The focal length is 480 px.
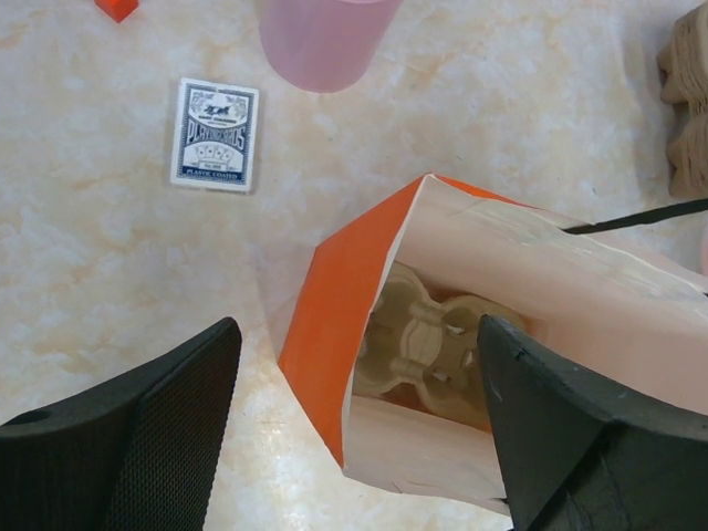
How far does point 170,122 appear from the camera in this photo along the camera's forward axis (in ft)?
1.343

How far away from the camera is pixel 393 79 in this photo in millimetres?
460

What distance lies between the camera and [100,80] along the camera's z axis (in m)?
0.399

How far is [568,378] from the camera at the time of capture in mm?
93

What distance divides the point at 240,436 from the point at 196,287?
0.132m

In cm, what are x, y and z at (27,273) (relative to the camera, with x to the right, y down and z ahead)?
(-25.8, 0.7, 37.5)

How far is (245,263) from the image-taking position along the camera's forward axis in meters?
0.415

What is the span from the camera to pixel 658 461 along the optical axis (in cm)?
5.9

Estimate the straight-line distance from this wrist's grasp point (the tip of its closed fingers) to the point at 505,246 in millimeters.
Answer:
128

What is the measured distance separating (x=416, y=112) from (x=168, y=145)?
0.756 ft

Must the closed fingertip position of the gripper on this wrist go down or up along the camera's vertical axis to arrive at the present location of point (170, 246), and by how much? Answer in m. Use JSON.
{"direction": "up", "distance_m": 0.036}

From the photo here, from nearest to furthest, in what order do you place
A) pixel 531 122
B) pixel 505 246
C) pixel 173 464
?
1. pixel 173 464
2. pixel 505 246
3. pixel 531 122

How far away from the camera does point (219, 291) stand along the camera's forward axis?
408 millimetres

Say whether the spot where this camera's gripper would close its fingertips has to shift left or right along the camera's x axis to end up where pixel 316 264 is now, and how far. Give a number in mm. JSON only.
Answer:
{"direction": "left", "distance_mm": 31}

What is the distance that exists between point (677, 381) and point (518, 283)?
10.5cm

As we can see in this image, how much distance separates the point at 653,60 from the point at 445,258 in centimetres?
42.6

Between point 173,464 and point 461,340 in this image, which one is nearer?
point 173,464

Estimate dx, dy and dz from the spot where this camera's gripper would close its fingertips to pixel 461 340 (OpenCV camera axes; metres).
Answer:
(0.097, 0.049, 0.286)

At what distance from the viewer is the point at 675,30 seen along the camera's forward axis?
491 mm

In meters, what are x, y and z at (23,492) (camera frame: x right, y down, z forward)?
(-0.038, 0.026, 0.054)

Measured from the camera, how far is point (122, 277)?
15.41 inches

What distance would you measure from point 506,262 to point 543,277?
0.96 inches

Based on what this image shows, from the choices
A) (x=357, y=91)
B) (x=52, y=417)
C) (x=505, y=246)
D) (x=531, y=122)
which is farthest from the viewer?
(x=531, y=122)

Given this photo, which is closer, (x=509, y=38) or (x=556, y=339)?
(x=556, y=339)

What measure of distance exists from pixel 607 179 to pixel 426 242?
328 mm

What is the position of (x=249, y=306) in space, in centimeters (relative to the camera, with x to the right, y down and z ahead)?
(-9.0, 3.6, 41.3)
